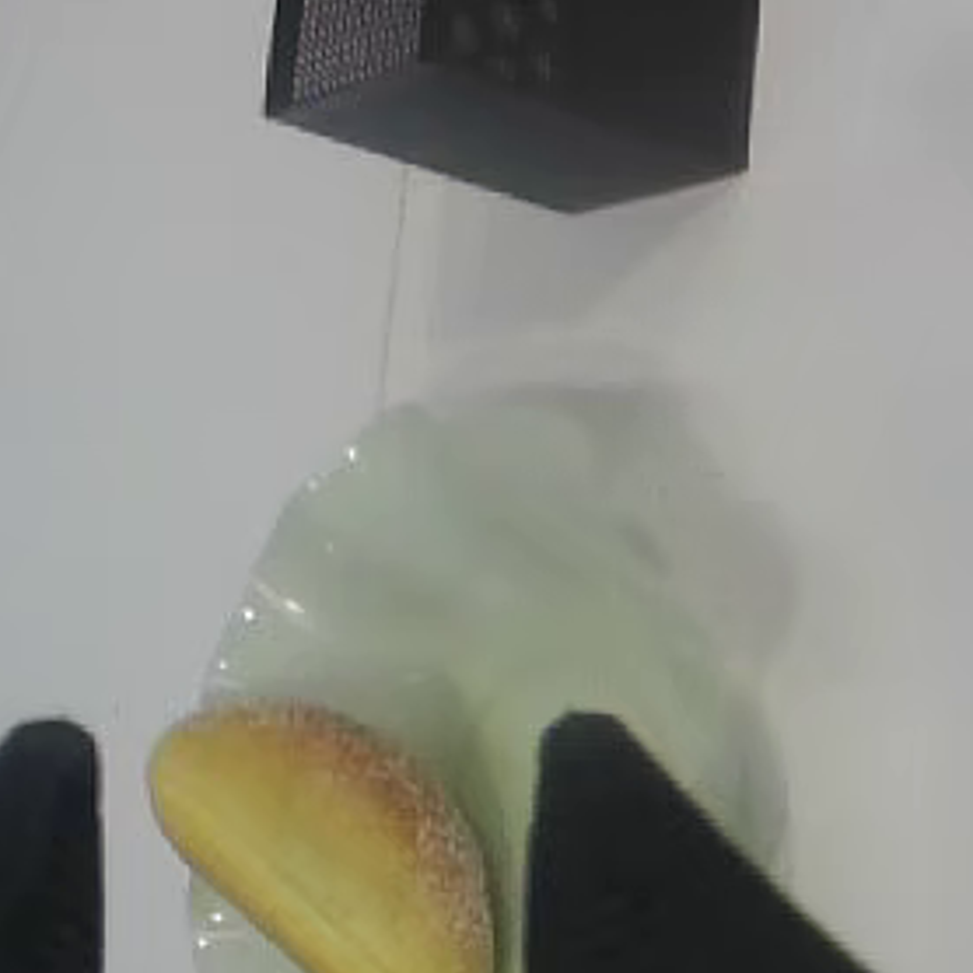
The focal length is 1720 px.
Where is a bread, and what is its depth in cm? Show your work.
Location: (302, 813)
Endpoints: (267, 936), (422, 769)
Size in the image = √((422 − 267)² + (936 − 769)²) = 228 px
Real size ≈ 6.1 cm
Distance from the camera = focal length × real size / size in the image = 1720 × 6.1 / 228 = 46.0 cm
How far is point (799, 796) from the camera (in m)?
0.408
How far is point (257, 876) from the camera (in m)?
0.464
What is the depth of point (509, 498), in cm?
45.7
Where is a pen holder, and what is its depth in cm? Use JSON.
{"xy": [512, 8], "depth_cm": 41.5}
